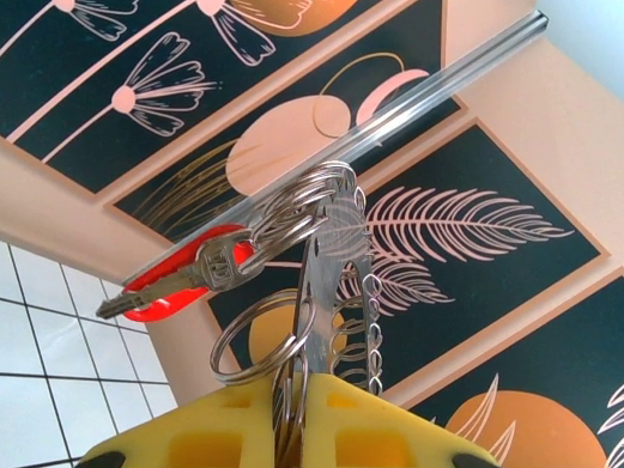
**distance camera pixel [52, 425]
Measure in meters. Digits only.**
0.501

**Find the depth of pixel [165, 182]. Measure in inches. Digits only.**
29.5

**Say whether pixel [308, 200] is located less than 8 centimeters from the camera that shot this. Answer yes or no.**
no

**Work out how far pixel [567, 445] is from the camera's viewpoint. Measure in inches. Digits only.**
28.0

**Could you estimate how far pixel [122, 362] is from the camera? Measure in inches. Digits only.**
27.9

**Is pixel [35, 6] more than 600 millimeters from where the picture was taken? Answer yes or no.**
no

